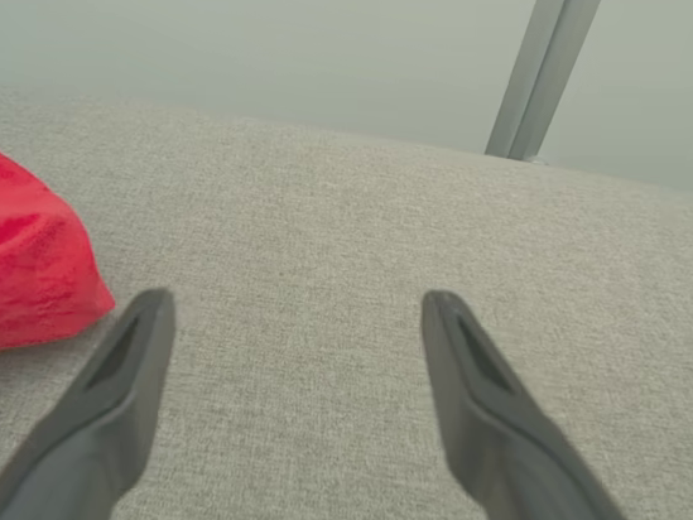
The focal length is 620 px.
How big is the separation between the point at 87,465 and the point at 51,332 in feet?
0.499

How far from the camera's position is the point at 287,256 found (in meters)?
0.300

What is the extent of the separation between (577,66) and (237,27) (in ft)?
1.330

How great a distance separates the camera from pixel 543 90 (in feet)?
2.577

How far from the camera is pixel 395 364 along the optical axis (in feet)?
0.835

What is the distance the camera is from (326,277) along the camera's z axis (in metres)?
0.292

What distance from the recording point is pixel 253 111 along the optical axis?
2.541 feet

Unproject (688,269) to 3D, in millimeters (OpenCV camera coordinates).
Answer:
(191, 6, 366)

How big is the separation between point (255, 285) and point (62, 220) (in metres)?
0.093

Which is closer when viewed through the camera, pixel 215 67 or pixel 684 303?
pixel 684 303

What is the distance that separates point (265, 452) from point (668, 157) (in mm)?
788

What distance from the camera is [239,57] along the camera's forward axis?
0.739 metres

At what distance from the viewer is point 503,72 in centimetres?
76.4

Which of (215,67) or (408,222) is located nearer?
(408,222)

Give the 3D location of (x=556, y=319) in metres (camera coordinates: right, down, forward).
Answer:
(0.097, 0.028, 0.300)

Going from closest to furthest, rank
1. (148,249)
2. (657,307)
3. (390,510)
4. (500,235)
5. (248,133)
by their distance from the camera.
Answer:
(390,510), (148,249), (657,307), (500,235), (248,133)

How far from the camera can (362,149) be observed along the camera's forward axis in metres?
0.439

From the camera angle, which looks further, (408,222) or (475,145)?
(475,145)

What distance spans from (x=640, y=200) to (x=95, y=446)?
0.444 metres

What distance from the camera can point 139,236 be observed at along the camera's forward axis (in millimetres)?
292

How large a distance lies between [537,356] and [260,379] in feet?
0.400

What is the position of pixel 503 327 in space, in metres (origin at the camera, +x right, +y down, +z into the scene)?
(0.070, 0.031, 0.287)

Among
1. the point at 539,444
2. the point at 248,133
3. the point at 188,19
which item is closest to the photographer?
the point at 539,444
